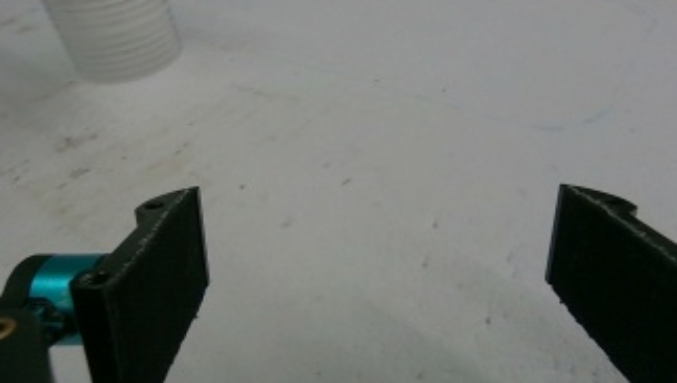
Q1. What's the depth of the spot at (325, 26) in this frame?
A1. 321mm

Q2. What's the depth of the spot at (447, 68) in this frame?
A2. 260mm

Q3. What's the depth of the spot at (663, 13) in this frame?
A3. 292mm

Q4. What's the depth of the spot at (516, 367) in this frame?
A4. 127mm

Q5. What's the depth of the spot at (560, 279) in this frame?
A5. 98mm

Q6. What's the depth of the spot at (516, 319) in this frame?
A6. 138mm

